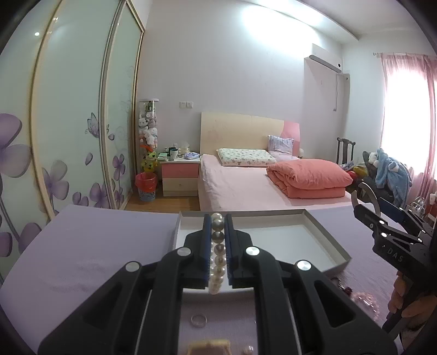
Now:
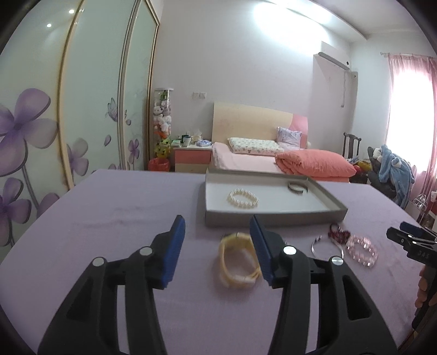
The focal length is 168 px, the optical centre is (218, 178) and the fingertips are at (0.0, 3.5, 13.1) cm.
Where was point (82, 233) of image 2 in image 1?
[49, 296]
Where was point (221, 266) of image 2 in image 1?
out of view
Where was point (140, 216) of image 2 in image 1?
[102, 281]
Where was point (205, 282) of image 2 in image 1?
out of view
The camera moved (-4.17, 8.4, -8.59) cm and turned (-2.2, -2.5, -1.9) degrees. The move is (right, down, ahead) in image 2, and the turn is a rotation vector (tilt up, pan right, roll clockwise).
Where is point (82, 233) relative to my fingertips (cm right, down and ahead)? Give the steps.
Match in image 1: (49, 296)
Lens distortion: too large to triangulate
Depth ≈ 21.1 cm
Right of the camera ≈ -24.0 cm
Down from the camera ≈ 9.7 cm
Offset = (right, down, depth) − fingertips = (-24.0, 9.7, 21.1) − (0.0, 3.5, 13.1) = (-24.0, 6.2, 8.0) cm
If I closed now, would that point be between the fingertips? no
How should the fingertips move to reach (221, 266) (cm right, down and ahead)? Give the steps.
Match in image 1: out of view, so can't triangulate
Depth ≈ 19.0 cm
Right of the camera ≈ 0.4 cm
Down from the camera ≈ 11.0 cm
Offset = (right, down, depth) − fingertips = (0.4, 11.0, 19.0) − (0.0, 3.5, 13.1) = (0.4, 7.5, 5.9) cm
If I closed now, would that point be between the fingertips? no
